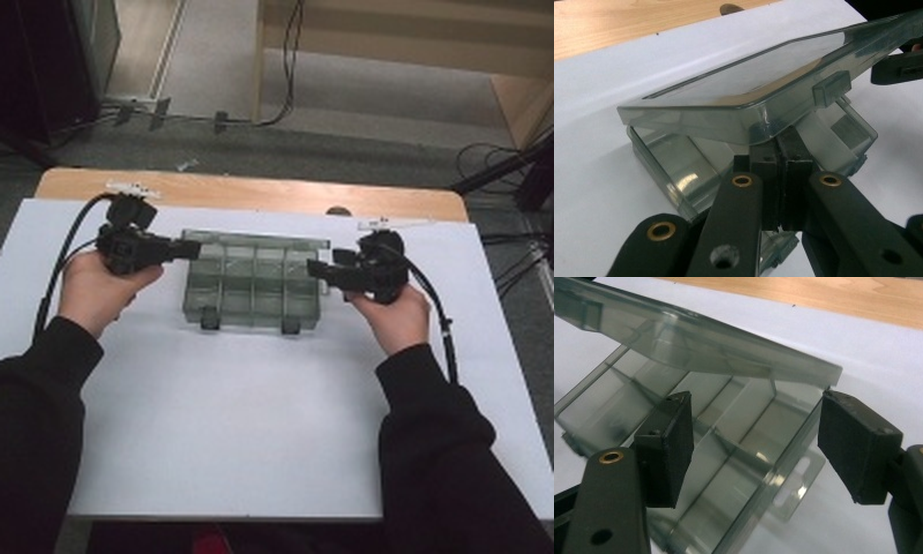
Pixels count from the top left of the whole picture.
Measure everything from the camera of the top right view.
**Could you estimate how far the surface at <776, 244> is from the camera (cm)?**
Around 17.2 centimetres.

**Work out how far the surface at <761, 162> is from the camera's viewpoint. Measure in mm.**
It's roughly 77 millimetres from the lens.

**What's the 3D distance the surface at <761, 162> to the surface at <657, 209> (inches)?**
roughly 5.4 inches

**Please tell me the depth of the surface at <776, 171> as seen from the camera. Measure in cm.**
Maybe 7.8 centimetres.

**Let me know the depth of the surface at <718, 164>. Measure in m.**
Somewhere near 0.218 metres.

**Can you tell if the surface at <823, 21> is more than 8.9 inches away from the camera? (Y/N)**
Y

